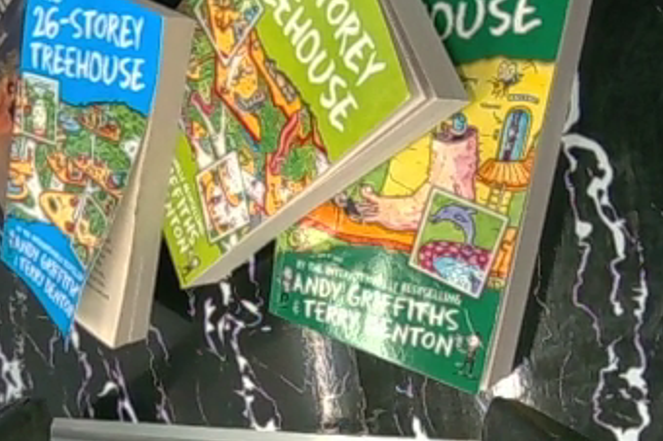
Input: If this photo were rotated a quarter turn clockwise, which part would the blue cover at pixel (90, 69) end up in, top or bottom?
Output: top
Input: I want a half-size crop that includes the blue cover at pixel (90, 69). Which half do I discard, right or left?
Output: right
